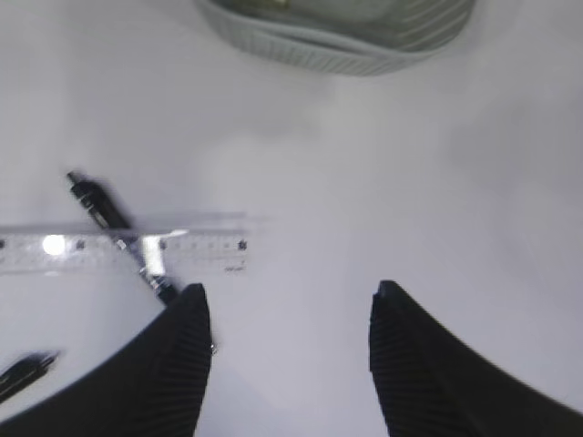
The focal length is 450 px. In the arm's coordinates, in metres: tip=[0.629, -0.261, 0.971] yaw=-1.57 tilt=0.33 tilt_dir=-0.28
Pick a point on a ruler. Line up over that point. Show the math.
Ruler: pixel (205, 250)
Spot straight below the gripper: (258, 210)
Error right in the image ≈ -0.035 m
Error up in the image ≈ -0.024 m
Image right, in the arm's axes = (cos(yaw), sin(yaw)) = (cos(-1.57), sin(-1.57)) = (0.001, -1.000)
Image up, in the arm's axes = (-sin(yaw), cos(yaw)) = (1.000, 0.001)
Move = error right · image right + error up · image up = -0.035 · (0.001, -1.000) + (-0.024) · (1.000, 0.001) = (-0.024, 0.035) m
New position = tip + move = (0.629, -0.261) + (-0.024, 0.035) = (0.605, -0.226) m
Distance to move = √((-0.024)² + 0.035²) = 0.042 m
Already lined up (within 0.02 m)? 0.042 ≥ 0.02, so no
